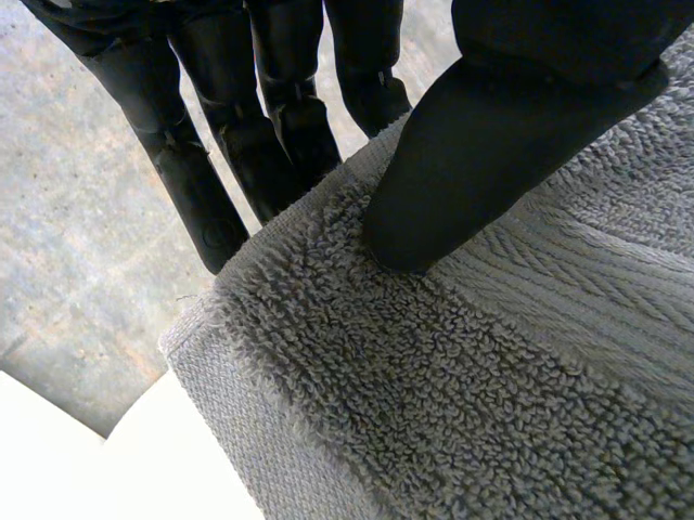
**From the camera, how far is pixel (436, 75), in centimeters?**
around 53.3 centimeters

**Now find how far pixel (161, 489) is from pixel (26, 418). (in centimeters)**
around 21.5 centimeters

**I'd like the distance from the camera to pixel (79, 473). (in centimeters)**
around 41.2 centimeters

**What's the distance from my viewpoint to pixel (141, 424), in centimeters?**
around 42.8 centimeters

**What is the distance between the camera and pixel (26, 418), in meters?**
around 0.415 meters

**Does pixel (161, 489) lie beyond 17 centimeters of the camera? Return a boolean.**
true

